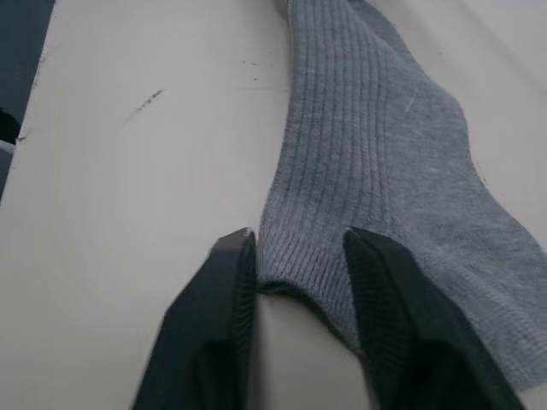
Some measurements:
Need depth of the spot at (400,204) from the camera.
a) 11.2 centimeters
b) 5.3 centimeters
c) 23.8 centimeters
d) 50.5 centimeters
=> a
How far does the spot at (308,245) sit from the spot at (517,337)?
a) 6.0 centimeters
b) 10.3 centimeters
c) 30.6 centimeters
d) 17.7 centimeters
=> a
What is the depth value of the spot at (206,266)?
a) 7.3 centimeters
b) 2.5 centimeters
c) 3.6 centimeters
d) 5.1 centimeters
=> a
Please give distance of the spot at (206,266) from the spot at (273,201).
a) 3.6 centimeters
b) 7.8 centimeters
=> a
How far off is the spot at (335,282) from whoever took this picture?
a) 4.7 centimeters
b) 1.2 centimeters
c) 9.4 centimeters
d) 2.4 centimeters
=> c
